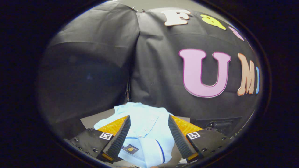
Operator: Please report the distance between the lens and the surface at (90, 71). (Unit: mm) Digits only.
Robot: 237
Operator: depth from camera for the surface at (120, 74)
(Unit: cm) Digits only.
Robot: 38.8
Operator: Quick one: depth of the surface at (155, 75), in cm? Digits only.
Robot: 44.7
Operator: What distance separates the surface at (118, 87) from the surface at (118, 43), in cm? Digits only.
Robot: 27.8
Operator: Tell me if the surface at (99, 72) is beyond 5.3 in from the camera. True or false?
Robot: true
